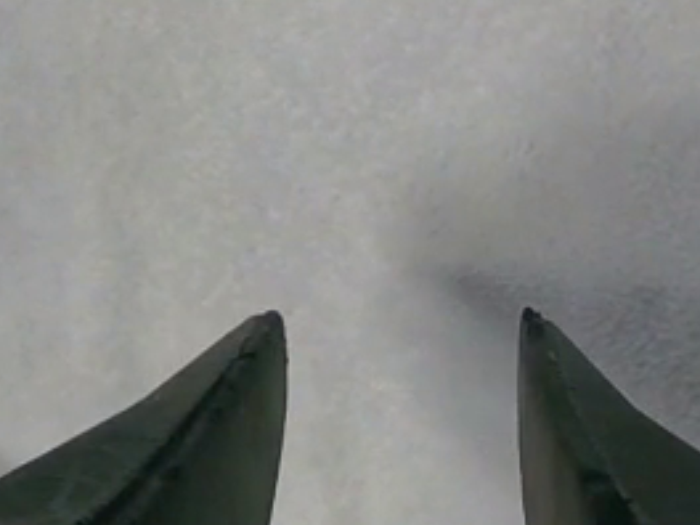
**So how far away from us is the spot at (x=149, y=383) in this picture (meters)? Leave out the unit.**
0.208

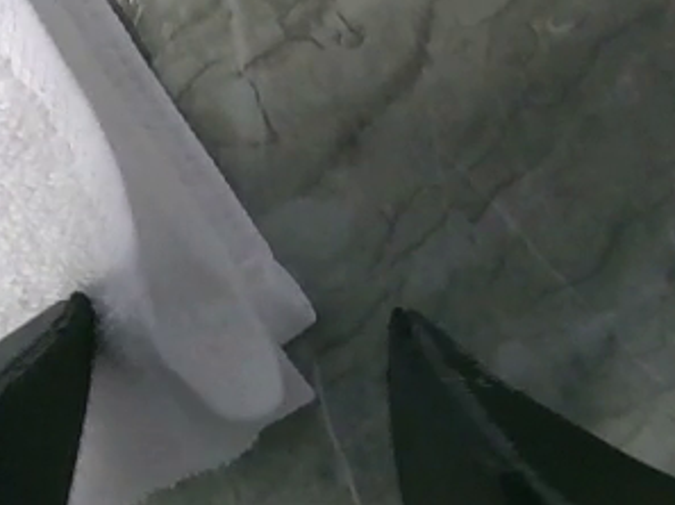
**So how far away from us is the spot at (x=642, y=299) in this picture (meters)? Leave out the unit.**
0.156

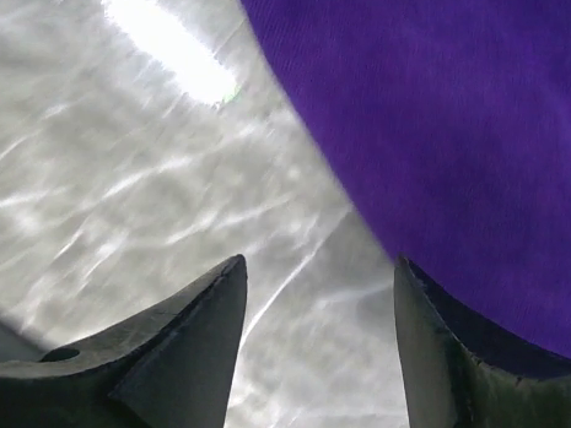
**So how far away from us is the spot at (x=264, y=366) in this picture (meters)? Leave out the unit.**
0.224

